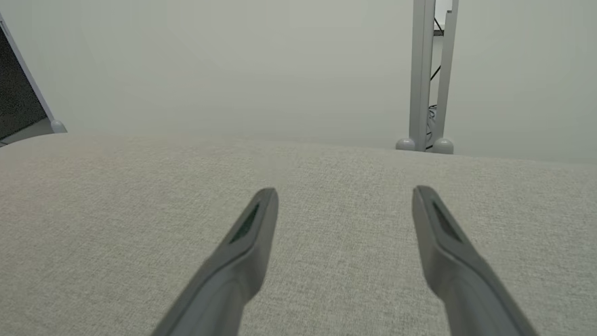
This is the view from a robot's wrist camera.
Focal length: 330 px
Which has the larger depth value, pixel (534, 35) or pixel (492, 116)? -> pixel (492, 116)
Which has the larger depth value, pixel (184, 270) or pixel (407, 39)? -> pixel (407, 39)
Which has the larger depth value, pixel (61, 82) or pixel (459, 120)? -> pixel (61, 82)
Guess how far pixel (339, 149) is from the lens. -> 38.3 centimeters
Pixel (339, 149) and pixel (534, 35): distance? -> 37.9 centimeters
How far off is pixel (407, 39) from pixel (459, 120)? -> 17.8 centimeters
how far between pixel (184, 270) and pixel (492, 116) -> 56.0 centimeters
